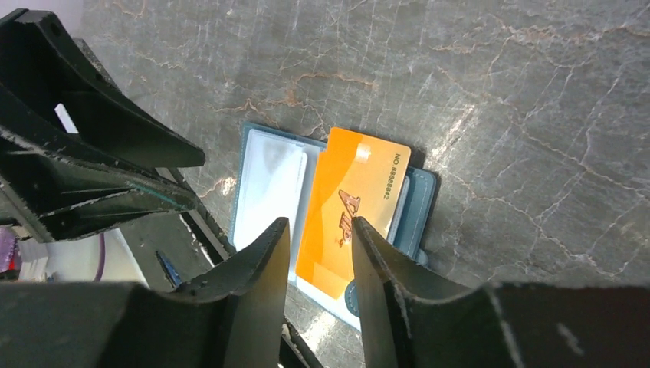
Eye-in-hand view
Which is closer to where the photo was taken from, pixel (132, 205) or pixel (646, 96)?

pixel (646, 96)

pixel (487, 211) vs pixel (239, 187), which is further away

pixel (239, 187)

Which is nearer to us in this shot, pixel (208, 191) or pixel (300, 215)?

pixel (300, 215)

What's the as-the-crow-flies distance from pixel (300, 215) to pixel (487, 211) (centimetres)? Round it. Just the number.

11

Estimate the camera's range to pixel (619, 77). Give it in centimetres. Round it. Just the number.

12

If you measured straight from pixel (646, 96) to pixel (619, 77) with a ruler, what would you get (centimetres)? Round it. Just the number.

1

